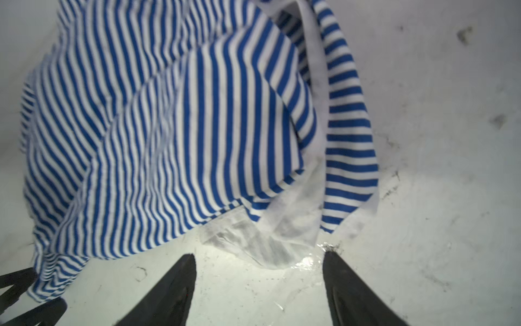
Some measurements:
How far must the fingertips go to be at the striped cloth located at (113, 92)? (Unit: m) Number only.
Answer:
0.169
